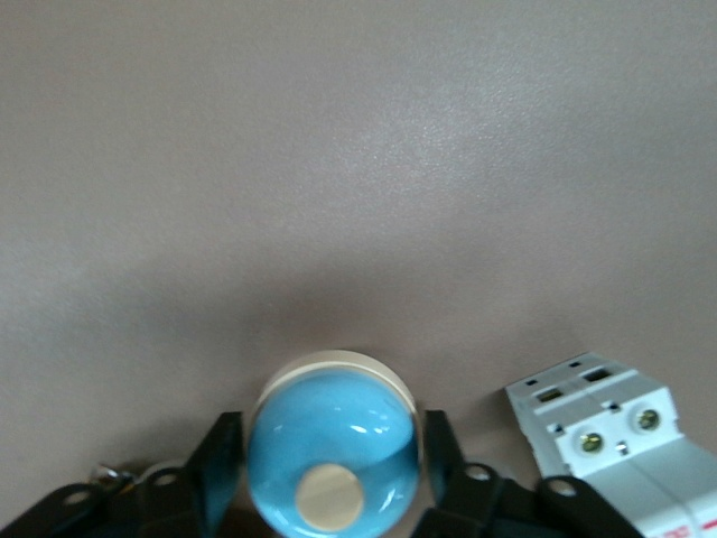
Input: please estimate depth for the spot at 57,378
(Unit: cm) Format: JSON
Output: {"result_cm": 16.3}
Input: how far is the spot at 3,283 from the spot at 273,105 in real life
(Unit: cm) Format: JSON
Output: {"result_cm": 11.9}
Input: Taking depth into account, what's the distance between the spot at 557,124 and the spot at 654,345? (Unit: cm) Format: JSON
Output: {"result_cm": 9.3}
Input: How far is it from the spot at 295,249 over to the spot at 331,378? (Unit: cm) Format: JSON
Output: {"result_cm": 4.9}
